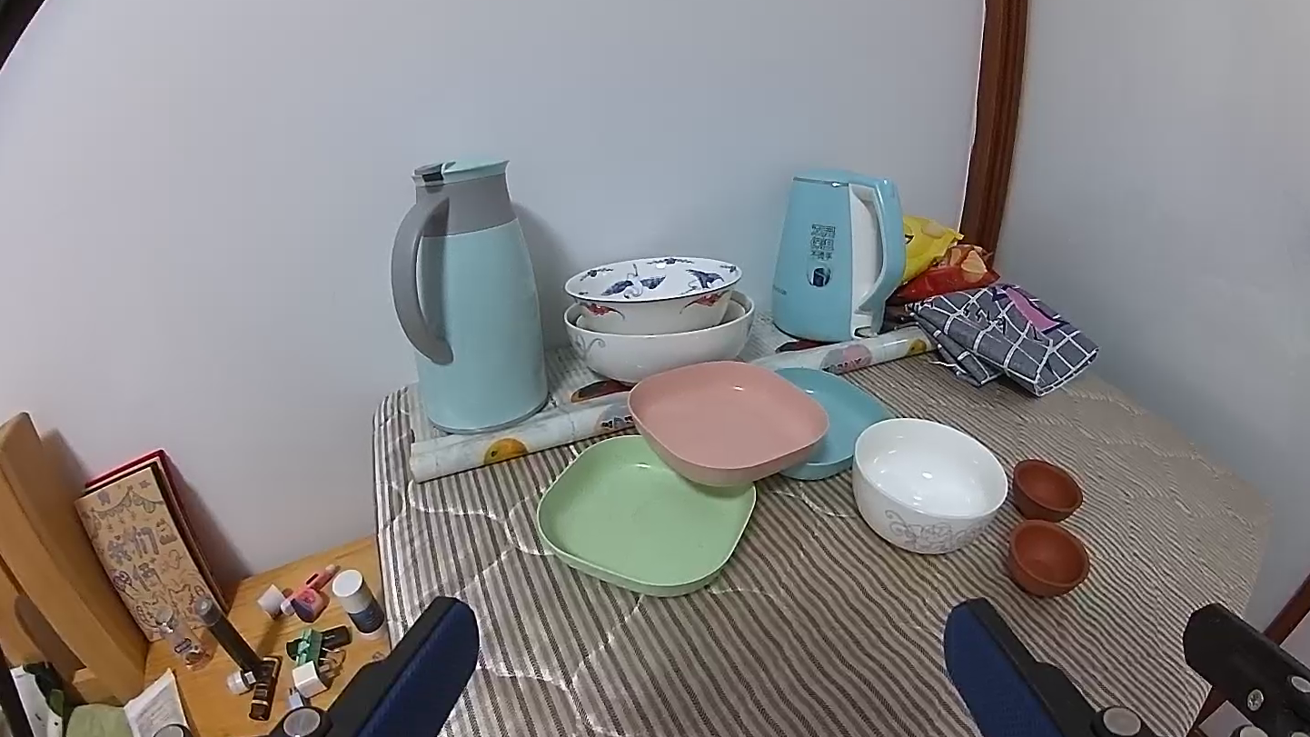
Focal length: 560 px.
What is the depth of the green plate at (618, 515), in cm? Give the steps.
Real span ≈ 14.2 cm
Opposite edges: (555, 480), (729, 556)
Span in pixels = √((729 - 555)² + (556 - 480)²) = 190 px
Depth = focal length × real span / span in pixels = 560 × 14.2 / 190 = 41.9 cm
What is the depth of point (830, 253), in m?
0.613
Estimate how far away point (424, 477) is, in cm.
42.7
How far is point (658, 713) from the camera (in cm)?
29.2
